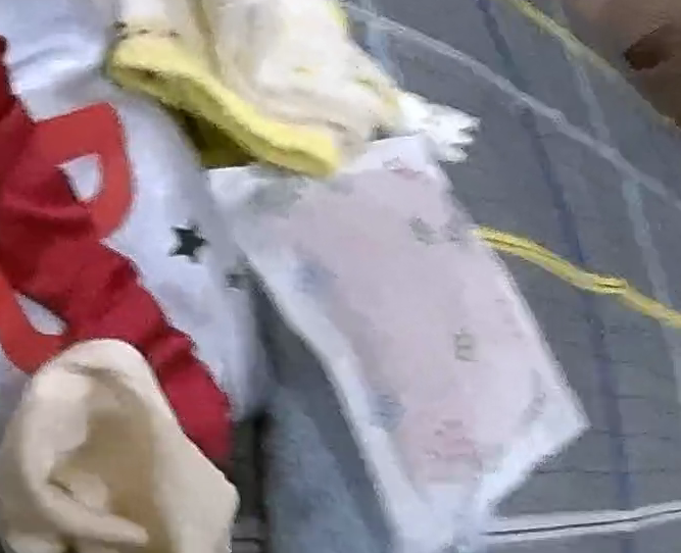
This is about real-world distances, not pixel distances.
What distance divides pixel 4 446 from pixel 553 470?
19.6 centimetres

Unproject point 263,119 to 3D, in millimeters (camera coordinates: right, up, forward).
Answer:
(-15, 35, 136)

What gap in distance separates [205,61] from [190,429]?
0.076 m

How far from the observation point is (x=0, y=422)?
0.091 m

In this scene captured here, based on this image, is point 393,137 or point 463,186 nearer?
point 393,137

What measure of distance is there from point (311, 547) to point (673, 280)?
0.343 m

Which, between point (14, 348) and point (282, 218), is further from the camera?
point (282, 218)

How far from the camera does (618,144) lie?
0.407 m

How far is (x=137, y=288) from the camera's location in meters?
0.114

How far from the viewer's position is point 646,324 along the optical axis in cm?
31.9

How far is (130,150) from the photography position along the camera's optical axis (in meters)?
0.116

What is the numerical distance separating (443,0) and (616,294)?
0.178 m

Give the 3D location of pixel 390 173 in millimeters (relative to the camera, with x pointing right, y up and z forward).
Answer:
(14, 27, 167)

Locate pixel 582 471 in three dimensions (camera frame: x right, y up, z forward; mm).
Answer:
(101, -70, 231)

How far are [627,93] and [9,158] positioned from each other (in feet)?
1.694

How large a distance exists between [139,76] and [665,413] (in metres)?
0.299

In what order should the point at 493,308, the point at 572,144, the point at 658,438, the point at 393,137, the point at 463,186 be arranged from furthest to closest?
1. the point at 572,144
2. the point at 658,438
3. the point at 463,186
4. the point at 393,137
5. the point at 493,308

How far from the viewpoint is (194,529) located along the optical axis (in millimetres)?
94

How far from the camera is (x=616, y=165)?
0.384 m

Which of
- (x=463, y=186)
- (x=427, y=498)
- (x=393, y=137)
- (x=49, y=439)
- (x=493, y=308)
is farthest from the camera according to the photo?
(x=463, y=186)

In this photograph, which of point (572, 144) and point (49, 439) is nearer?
point (49, 439)

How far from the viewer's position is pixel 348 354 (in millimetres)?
130

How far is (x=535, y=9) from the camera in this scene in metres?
0.418
